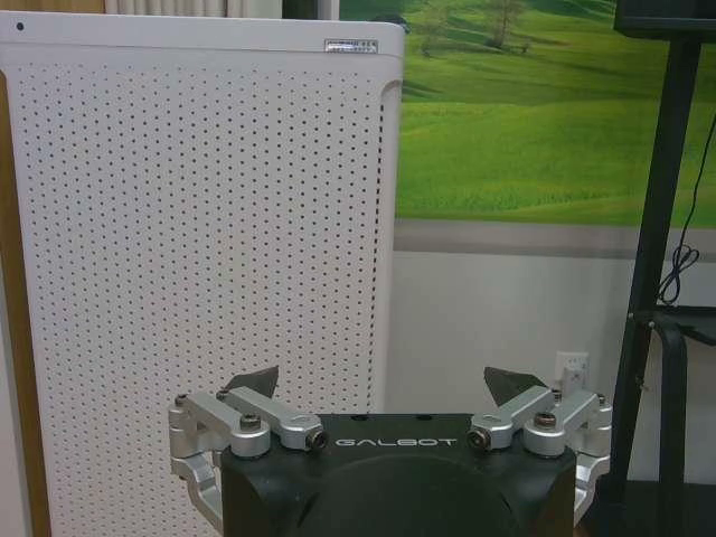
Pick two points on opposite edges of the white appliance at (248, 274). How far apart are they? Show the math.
True span ≈ 54.2 cm
Edge pixels: (27, 274), (391, 274)
Apparent span = 391 - 27 = 364 px
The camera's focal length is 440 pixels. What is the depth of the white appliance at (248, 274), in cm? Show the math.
Distance from the camera = focal length × true span / apparent span = 440 × 54.2 / 364 = 65.5 cm
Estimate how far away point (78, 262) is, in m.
0.65
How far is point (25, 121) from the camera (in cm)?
60.9
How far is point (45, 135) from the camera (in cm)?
61.2
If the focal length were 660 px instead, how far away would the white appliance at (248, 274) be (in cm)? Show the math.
Distance from the camera = focal length × true span / apparent span = 660 × 54.2 / 364 = 98.3 cm
